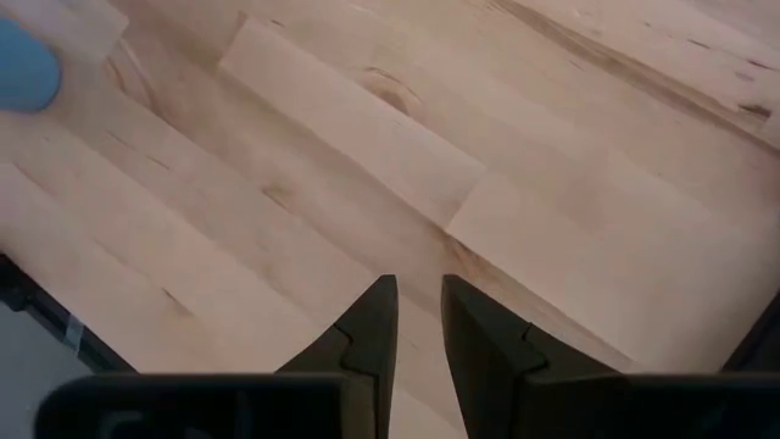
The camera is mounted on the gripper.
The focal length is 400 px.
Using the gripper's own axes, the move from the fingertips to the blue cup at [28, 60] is 10.0 inches left, 2.5 inches up and 7.5 inches forward.
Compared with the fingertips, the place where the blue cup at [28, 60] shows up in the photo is higher.
